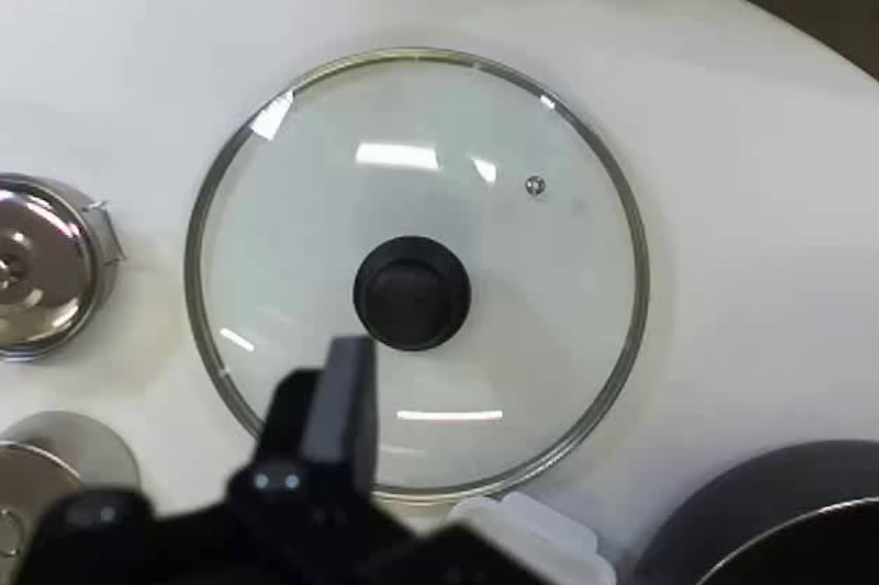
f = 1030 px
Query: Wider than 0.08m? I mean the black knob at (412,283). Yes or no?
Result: No.
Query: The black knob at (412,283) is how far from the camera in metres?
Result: About 0.496m.
